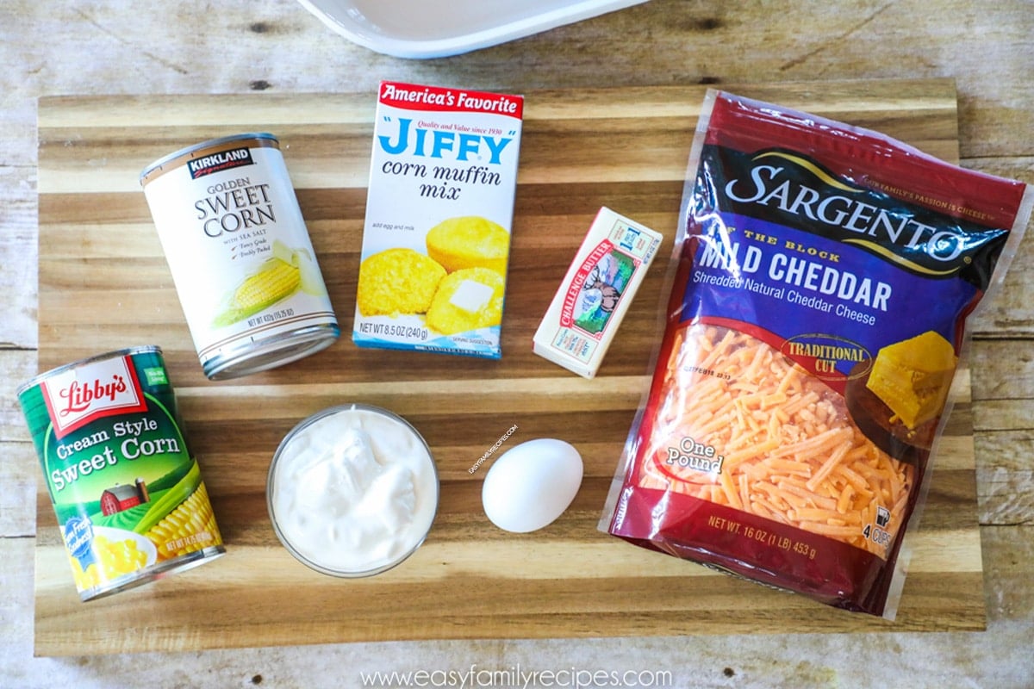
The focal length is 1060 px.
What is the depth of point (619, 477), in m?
0.57
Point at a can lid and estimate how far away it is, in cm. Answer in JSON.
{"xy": [202, 146], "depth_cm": 53.2}
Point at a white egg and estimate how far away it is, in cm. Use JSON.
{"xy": [532, 485], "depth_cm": 54.1}
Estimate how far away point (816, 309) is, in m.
0.55
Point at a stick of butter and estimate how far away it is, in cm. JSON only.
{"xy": [596, 293], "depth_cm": 57.3}
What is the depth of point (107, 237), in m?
0.59
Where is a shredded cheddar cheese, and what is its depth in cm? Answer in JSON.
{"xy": [771, 441], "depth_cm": 54.0}
